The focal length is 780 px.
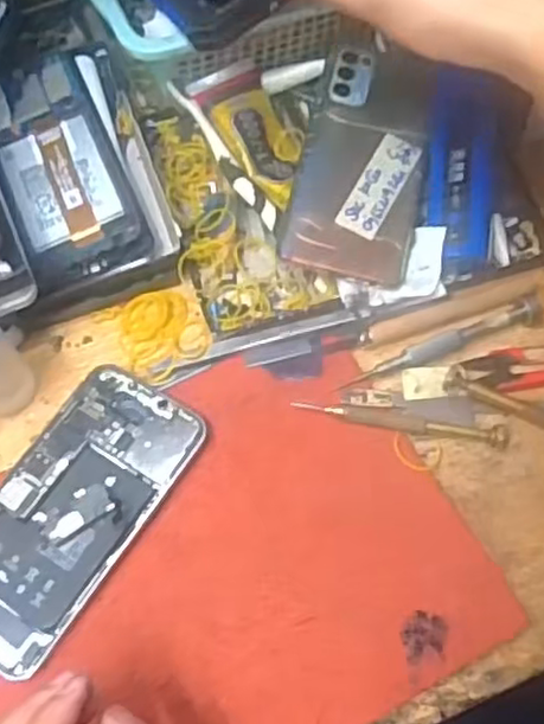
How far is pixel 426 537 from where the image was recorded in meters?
0.390

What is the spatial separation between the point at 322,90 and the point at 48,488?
0.920 ft

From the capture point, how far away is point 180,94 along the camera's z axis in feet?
1.599

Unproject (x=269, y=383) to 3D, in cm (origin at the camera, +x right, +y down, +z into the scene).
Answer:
(-0.1, 1.3, 43.1)

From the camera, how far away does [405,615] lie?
37.5 centimetres

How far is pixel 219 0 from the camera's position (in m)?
0.449

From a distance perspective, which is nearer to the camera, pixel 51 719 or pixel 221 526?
pixel 51 719

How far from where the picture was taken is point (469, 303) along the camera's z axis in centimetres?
44.9

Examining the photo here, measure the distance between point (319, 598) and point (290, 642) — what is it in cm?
2.6

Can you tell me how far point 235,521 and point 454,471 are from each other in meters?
0.120

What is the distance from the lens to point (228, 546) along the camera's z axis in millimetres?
393

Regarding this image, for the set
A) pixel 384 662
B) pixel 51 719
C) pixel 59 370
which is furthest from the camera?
pixel 59 370

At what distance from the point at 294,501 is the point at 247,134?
22.6 centimetres

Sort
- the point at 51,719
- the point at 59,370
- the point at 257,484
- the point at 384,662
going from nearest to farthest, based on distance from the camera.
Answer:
the point at 51,719, the point at 384,662, the point at 257,484, the point at 59,370

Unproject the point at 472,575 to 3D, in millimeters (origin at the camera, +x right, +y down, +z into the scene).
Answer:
(100, 107, 380)

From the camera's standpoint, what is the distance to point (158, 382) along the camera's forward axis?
0.438 meters

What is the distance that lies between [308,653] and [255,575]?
46 millimetres

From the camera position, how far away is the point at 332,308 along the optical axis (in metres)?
0.451

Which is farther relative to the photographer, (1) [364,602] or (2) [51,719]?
(1) [364,602]

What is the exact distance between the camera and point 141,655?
14.51 inches

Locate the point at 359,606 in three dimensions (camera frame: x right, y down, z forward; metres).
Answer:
(0.044, 0.122, 0.378)

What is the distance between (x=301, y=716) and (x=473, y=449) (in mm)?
164

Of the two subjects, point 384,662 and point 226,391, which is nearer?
point 384,662
